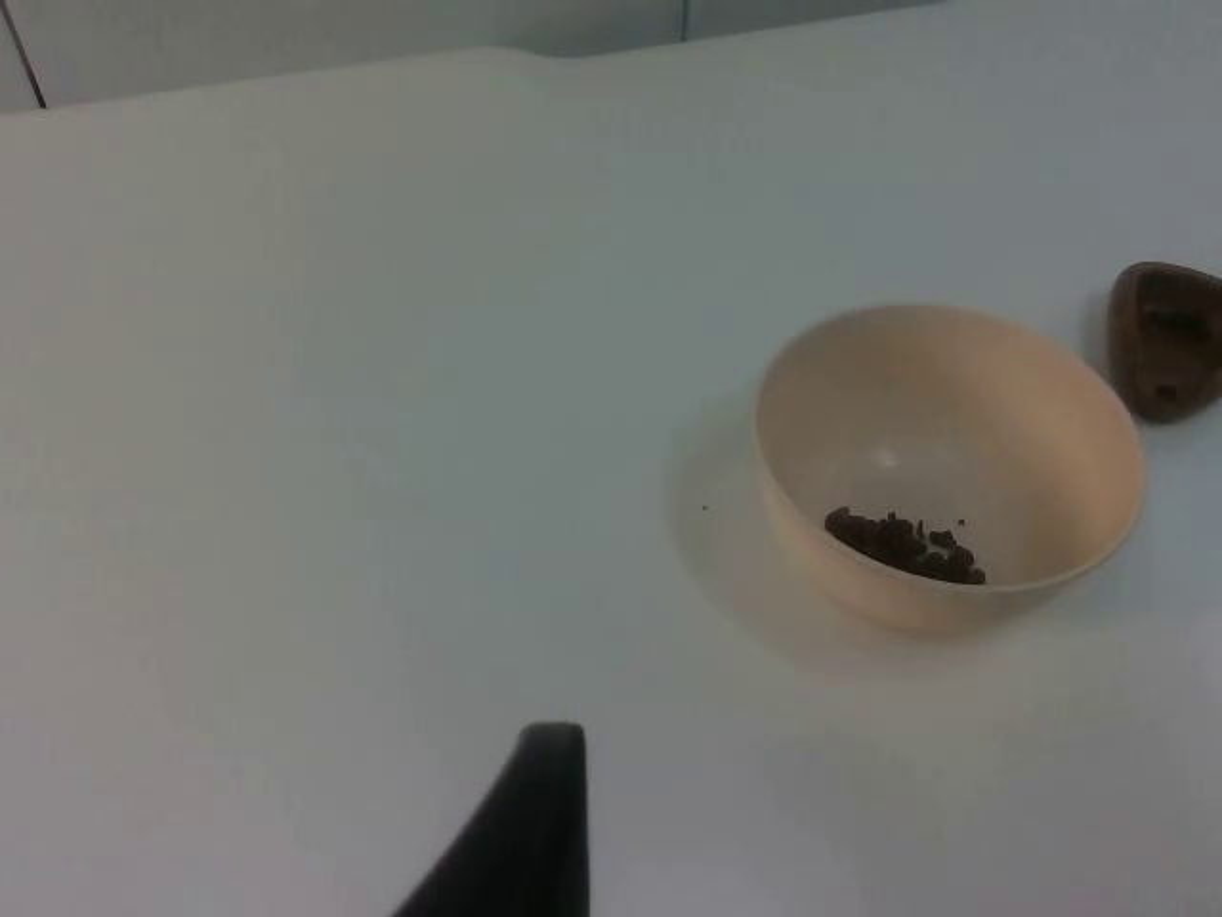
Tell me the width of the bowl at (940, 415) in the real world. That'd be about 146 millimeters.
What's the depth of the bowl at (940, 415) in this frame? Roughly 513 millimeters from the viewpoint.
